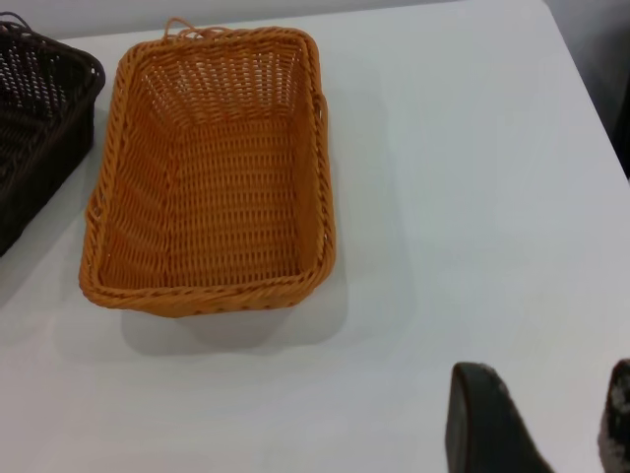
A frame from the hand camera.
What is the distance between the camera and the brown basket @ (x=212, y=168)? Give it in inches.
approx. 24in
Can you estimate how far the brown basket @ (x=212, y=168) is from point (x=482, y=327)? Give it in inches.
approx. 12in
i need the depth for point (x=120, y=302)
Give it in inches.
approx. 17in
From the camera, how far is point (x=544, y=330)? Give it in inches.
approx. 20in
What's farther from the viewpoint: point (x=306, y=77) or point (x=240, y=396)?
point (x=306, y=77)
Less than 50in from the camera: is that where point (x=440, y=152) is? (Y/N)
Y
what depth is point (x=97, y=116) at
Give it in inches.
approx. 27in
